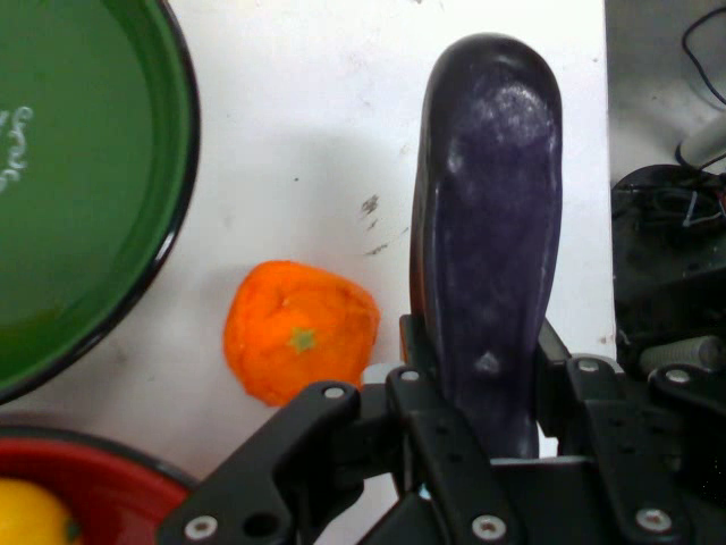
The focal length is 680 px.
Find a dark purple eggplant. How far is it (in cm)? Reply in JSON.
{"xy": [488, 198], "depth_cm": 16.3}
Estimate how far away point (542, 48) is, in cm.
31.9
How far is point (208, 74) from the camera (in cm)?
30.6
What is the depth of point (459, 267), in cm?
16.7
